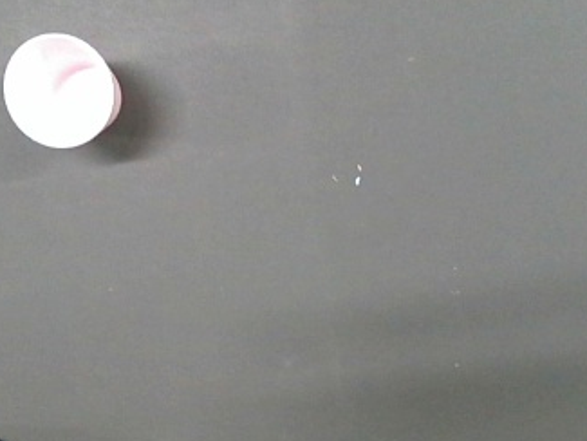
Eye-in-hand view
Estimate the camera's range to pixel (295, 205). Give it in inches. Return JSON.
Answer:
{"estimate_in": 23.1}
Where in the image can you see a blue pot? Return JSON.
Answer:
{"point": null}
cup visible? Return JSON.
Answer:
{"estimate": true}
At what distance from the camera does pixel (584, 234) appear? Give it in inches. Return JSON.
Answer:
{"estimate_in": 23.6}
